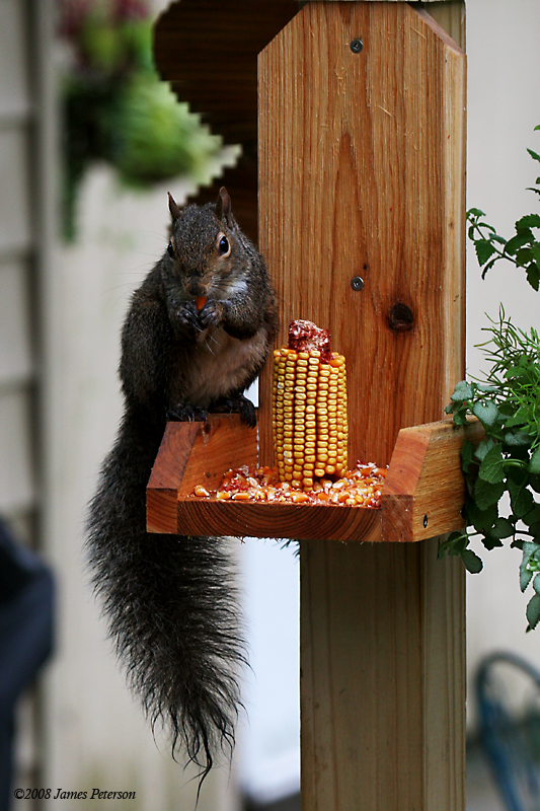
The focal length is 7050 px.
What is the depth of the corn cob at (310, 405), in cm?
475.2
